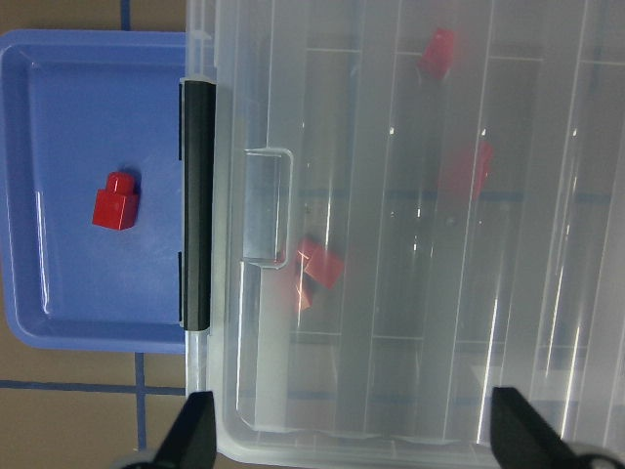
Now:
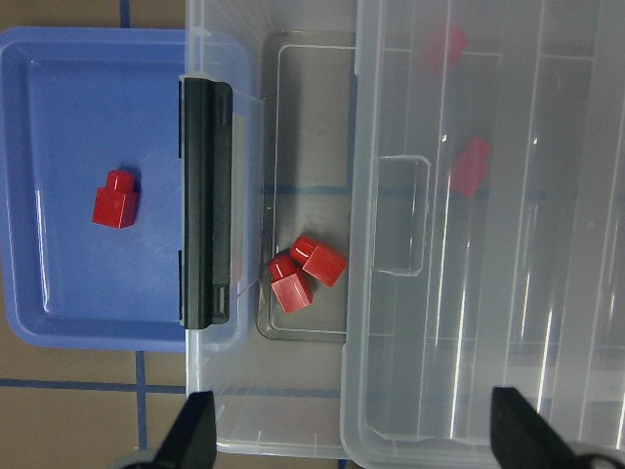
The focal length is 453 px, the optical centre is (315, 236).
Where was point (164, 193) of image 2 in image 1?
[164, 195]
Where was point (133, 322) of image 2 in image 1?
[132, 324]
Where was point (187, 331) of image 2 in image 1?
[187, 333]
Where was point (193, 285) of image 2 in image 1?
[193, 287]
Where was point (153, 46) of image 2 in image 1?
[154, 49]
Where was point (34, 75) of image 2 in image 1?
[35, 78]
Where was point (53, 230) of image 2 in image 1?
[53, 231]
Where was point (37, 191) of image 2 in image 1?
[37, 193]
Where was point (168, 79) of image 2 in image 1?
[168, 82]
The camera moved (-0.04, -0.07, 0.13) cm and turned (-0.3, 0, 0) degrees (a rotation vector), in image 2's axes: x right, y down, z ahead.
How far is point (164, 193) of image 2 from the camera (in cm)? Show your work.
In image 1: (164, 195)
Lens distortion: small
Corrected for the turn = (164, 195) rotated by (0.3, 0, 0) degrees = (164, 193)
Parallax in x = 164 - 164 = 0 px, too small to triangulate
Depth ≈ 48.8 cm
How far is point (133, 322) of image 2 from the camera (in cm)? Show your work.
In image 1: (132, 324)
Lens distortion: small
Corrected for the turn = (132, 324) rotated by (0.3, 0, 0) degrees = (132, 322)
Parallax in x = 132 - 133 = -1 px, too small to triangulate
Depth ≈ 51.1 cm
